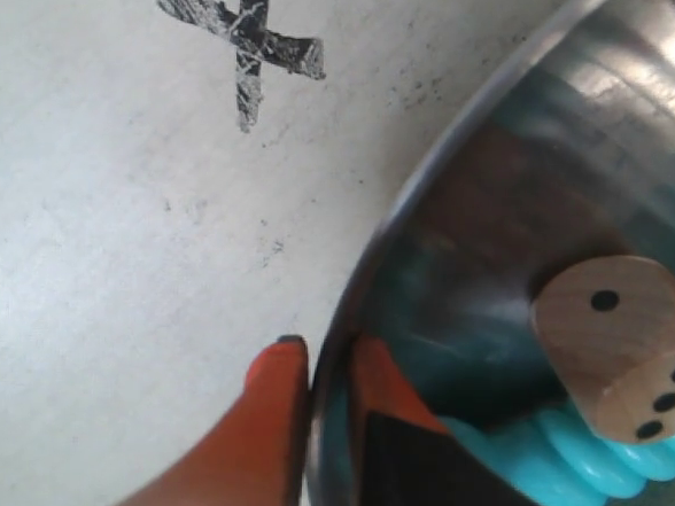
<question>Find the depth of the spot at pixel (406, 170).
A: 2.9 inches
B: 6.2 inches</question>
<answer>B</answer>
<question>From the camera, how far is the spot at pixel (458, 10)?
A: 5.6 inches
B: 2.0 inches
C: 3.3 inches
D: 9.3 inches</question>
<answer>A</answer>
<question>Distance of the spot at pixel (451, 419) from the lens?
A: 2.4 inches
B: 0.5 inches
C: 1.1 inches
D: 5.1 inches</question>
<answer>D</answer>
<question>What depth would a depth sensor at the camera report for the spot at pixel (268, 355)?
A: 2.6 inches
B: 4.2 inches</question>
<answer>B</answer>
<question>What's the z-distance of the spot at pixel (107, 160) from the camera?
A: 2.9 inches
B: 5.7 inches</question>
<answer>B</answer>
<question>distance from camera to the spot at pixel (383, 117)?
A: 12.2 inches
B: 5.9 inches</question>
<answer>B</answer>
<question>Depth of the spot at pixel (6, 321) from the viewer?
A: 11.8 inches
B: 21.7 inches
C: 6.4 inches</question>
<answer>C</answer>
